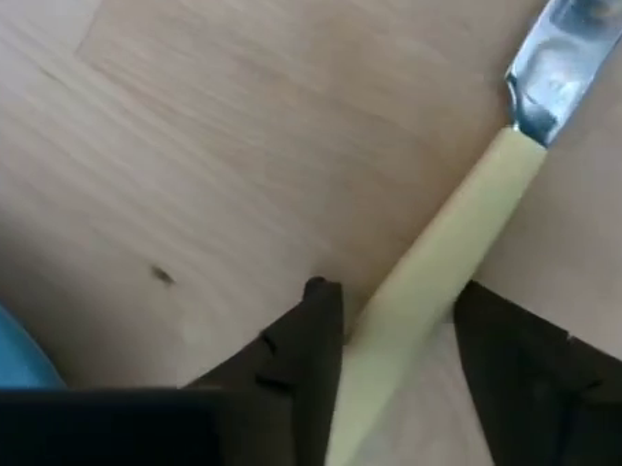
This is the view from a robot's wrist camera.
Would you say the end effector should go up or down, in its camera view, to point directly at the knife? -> Up.
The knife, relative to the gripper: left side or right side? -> Right.
